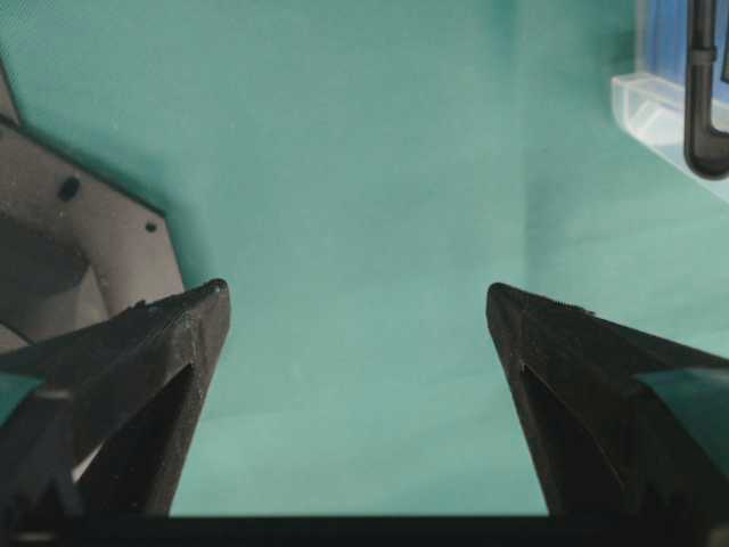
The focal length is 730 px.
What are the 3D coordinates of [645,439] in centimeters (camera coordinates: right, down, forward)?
(3.8, 2.2, 9.3)

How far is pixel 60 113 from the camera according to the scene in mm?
334

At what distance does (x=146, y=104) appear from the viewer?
0.34m

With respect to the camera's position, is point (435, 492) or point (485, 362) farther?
point (435, 492)

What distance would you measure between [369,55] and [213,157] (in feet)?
0.29

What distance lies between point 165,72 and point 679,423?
11.61 inches

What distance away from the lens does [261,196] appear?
36.5 centimetres

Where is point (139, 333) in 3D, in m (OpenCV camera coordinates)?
(-0.036, 0.011, 0.122)

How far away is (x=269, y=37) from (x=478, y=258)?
0.16 meters

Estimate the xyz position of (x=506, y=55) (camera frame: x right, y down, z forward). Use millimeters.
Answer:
(74, -103, 349)

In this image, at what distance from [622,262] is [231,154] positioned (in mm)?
226

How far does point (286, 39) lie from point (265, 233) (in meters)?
0.10

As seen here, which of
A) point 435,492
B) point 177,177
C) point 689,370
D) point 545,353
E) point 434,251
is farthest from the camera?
point 435,492

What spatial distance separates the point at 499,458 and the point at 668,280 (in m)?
0.15

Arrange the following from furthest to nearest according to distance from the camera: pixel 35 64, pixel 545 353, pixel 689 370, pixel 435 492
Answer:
1. pixel 435 492
2. pixel 35 64
3. pixel 545 353
4. pixel 689 370

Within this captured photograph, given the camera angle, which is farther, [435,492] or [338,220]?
[435,492]

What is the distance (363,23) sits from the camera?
1.096 ft

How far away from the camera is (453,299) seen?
1.336ft

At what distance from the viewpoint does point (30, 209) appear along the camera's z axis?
342mm

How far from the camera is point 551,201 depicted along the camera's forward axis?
388mm

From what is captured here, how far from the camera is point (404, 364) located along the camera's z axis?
1.387 feet

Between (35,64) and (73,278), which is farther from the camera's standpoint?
(73,278)

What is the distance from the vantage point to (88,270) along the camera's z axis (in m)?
0.36
